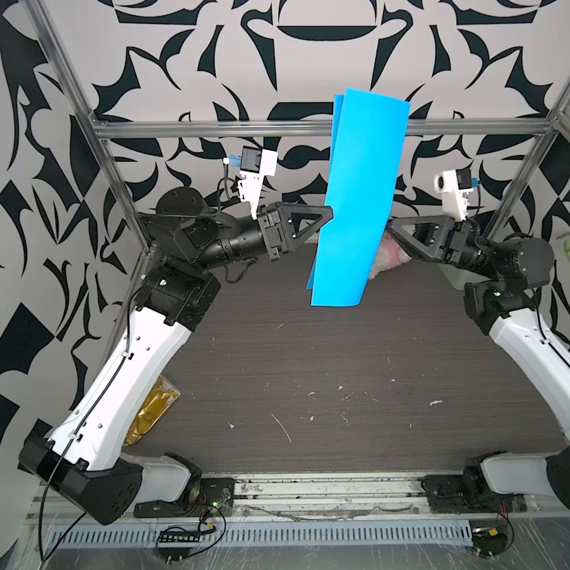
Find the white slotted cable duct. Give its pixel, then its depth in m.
(71, 539), 0.707 m
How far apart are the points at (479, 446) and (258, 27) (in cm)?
104.9
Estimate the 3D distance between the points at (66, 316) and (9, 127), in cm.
41.8
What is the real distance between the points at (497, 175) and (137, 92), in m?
1.013
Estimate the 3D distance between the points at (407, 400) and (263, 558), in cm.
45.3
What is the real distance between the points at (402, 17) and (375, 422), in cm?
90.3
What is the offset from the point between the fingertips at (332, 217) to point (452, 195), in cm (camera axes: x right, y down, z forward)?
18.2, -3.8, 3.0
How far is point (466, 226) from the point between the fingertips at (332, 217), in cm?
18.9
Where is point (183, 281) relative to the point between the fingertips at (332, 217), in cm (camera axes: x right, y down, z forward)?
-19.2, 9.0, -5.2
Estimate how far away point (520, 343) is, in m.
0.508
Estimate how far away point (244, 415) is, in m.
0.867
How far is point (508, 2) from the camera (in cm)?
74.9
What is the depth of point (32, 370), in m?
0.749
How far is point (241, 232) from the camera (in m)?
0.477
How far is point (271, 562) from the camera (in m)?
0.689
